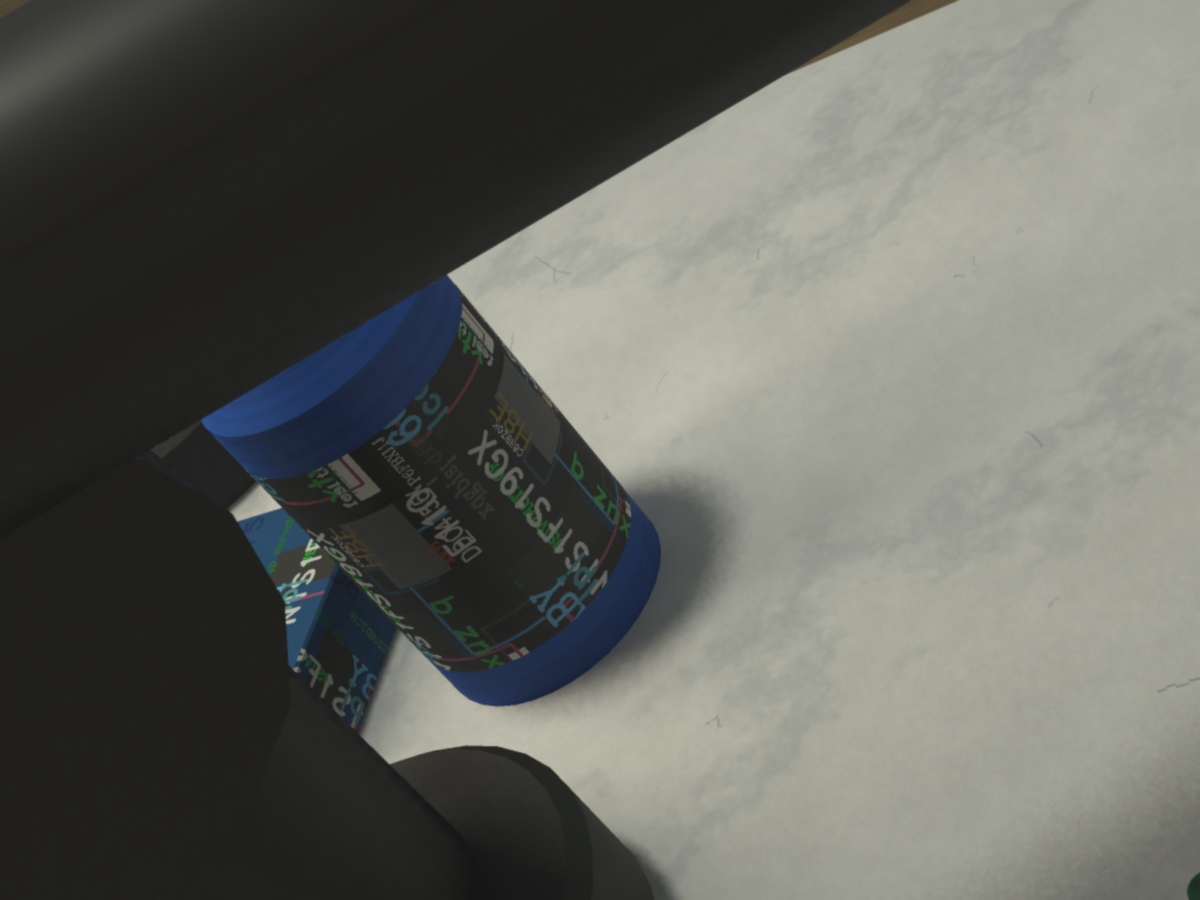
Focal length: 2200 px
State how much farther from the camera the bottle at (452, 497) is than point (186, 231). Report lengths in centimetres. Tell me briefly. Estimated 21.2 cm.
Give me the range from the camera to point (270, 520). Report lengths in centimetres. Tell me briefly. About 64.7 cm from the camera.
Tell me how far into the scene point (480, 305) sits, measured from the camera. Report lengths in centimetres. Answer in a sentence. I'd say 72.7 cm.
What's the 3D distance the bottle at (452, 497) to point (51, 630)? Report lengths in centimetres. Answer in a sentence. I'd say 16.6 cm.
